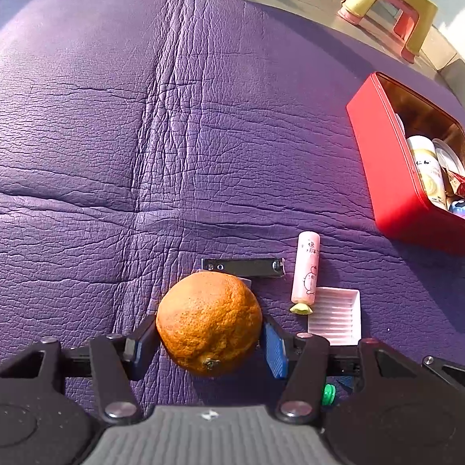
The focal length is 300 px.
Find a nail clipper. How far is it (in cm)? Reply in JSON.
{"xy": [242, 266], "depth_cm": 20.3}
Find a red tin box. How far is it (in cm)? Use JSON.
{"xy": [372, 163], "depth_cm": 25.8}
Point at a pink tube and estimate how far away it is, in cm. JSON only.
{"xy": [306, 271], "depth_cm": 20.1}
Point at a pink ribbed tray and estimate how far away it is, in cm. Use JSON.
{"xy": [334, 315], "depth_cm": 20.3}
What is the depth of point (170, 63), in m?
0.27
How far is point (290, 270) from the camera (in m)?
0.22
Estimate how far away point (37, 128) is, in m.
0.22
